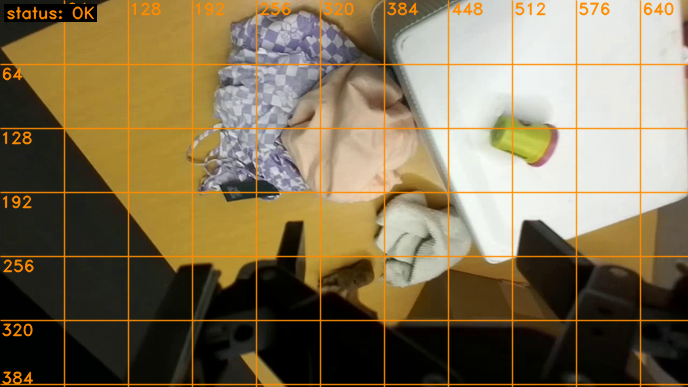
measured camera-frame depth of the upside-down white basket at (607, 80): 429 mm
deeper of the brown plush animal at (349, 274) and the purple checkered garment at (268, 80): The brown plush animal
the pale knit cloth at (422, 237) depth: 698 mm
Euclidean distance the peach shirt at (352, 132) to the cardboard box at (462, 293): 438 mm
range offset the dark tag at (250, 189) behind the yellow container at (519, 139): 238 mm
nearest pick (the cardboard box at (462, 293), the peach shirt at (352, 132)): The peach shirt
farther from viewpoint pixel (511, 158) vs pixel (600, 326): Pixel (511, 158)
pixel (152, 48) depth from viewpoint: 561 mm
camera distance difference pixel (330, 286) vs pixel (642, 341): 674 mm
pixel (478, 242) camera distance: 543 mm
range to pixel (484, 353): 87 mm
